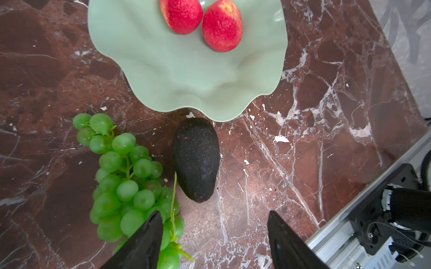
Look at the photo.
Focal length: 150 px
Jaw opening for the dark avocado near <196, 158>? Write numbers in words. two inches
